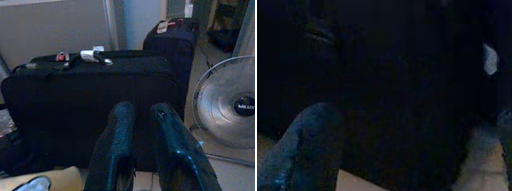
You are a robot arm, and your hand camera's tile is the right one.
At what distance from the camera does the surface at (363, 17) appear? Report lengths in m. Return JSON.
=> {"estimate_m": 0.525}
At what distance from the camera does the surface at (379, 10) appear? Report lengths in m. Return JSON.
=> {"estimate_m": 0.505}
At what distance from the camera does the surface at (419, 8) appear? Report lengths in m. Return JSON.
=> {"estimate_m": 0.486}
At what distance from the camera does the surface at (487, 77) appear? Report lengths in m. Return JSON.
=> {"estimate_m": 0.758}
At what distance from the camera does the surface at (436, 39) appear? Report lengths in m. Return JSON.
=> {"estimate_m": 0.526}
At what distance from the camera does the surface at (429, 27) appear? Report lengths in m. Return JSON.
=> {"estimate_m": 0.508}
